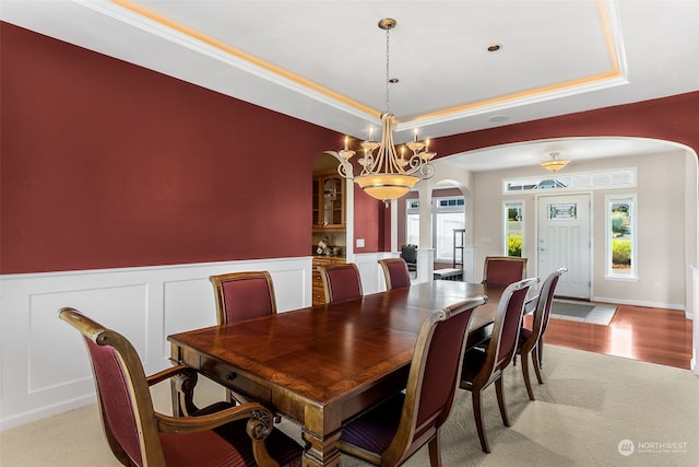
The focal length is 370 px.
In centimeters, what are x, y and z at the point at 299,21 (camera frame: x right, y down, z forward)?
(-33, -141, 245)

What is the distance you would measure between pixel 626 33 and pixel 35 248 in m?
4.18

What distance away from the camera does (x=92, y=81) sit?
2.70 metres

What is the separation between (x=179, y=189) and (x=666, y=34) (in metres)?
3.78

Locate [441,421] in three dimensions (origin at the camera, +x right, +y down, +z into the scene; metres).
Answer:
(0.42, 0.86, 1.67)

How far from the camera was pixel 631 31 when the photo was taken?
2395 millimetres

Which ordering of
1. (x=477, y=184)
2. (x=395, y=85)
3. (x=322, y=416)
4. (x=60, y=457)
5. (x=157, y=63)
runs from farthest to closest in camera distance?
1. (x=477, y=184)
2. (x=395, y=85)
3. (x=157, y=63)
4. (x=60, y=457)
5. (x=322, y=416)

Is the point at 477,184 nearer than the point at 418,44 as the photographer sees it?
No

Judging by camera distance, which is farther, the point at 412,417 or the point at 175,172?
the point at 175,172

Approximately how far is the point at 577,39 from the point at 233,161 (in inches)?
119

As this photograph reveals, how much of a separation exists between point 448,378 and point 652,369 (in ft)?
9.84

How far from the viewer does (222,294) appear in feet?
7.30

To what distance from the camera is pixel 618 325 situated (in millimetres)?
5059

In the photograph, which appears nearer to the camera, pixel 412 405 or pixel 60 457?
pixel 412 405

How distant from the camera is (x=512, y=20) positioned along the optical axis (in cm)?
242

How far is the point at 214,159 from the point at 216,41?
3.45ft

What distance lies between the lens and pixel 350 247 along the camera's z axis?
515 cm

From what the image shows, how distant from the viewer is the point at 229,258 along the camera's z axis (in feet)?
11.7

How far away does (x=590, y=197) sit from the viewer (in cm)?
696

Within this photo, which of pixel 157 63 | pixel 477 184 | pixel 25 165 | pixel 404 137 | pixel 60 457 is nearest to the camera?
pixel 60 457

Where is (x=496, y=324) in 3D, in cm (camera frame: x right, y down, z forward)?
(82, 50, 204)

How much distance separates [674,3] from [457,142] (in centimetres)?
275

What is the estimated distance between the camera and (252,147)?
12.4 ft
